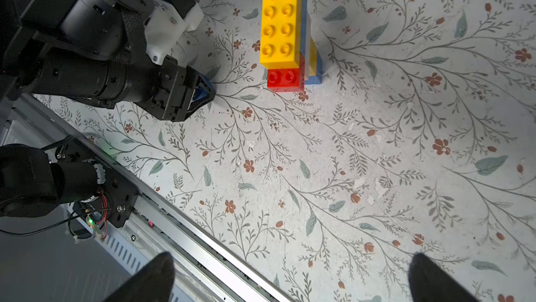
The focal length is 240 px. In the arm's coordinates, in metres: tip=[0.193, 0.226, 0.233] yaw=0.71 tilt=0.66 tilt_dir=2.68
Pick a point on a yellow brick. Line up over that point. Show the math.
Yellow brick: pixel (281, 1)
Spot straight below the gripper: (344, 196)
Offset right in the image ≈ -0.038 m
Offset up in the image ≈ 0.169 m
Image right, in the arm's axes = (cos(yaw), sin(yaw)) = (cos(0.71), sin(0.71)) = (0.758, 0.652)
Image up, in the arm's axes = (-sin(yaw), cos(yaw)) = (-0.652, 0.758)
Move = offset right * image right + offset up * image up = -0.038 * (0.758, 0.652) + 0.169 * (-0.652, 0.758) = (-0.139, 0.103) m
New position = tip + move = (0.193, 0.226) + (-0.139, 0.103) = (0.054, 0.329) m
Distance to move = sqrt((-0.139)^2 + 0.103^2) = 0.173 m
Lined up before moving (within 0.02 m)? 0.173 >= 0.02, so no
